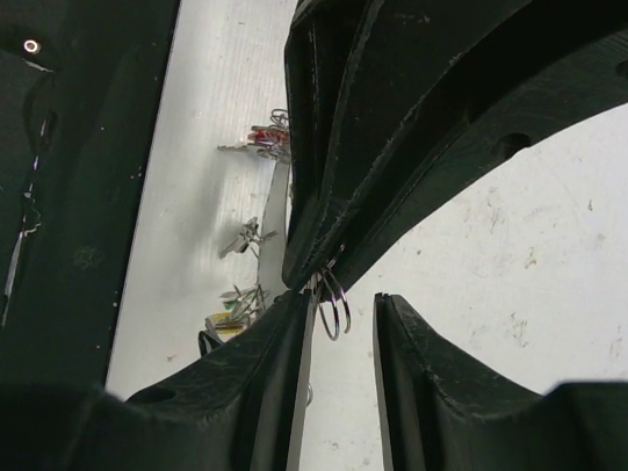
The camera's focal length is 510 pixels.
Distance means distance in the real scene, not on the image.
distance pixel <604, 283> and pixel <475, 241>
about 17.9 cm

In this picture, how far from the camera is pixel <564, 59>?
about 8.4 cm

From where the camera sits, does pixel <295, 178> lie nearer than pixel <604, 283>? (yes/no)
yes

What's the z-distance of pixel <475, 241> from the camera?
about 44.5 cm

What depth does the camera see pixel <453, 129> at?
about 10.9 cm

